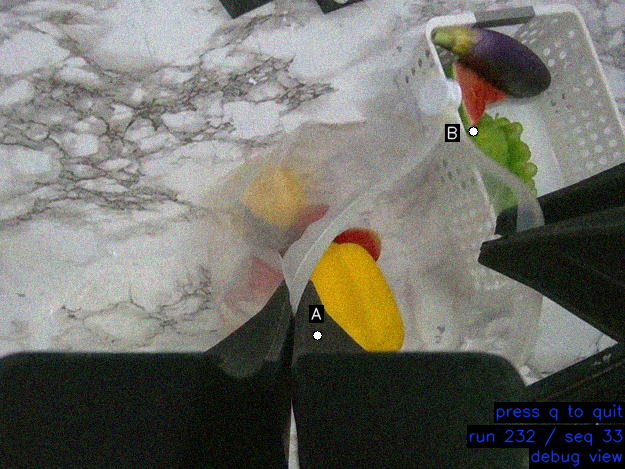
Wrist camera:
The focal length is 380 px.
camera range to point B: 37.8cm
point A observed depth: 9.0cm
